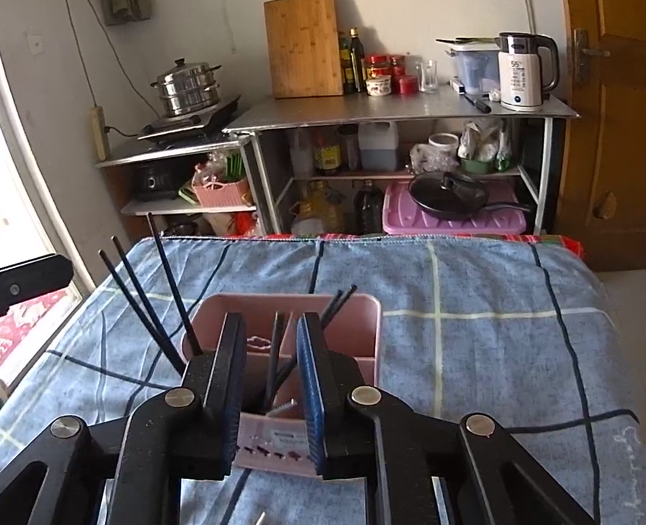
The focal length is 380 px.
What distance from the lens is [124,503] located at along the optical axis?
4.6 centimetres

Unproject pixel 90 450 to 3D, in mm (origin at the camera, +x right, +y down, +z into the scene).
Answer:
(-47, 42, 61)

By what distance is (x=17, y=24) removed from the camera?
0.82 meters

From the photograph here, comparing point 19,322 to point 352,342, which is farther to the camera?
point 19,322

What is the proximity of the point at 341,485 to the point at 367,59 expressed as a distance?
4.752 feet

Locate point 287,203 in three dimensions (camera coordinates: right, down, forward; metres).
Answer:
(-0.148, -0.246, 1.543)

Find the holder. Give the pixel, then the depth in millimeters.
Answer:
(356, 340), 307 millimeters

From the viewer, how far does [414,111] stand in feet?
3.61

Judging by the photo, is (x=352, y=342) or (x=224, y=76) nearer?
(x=352, y=342)

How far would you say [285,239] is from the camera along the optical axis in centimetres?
60.7

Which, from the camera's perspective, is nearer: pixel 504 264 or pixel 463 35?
pixel 504 264

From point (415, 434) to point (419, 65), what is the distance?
1458 mm

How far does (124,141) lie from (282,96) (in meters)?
0.75

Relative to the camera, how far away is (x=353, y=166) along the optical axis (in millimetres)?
1556

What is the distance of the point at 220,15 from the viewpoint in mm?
1346

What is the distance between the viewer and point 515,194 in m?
1.36

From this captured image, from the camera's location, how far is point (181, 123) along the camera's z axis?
1.25m

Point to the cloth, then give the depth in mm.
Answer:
(483, 340), 396 mm

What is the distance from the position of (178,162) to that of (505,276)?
4.525 feet
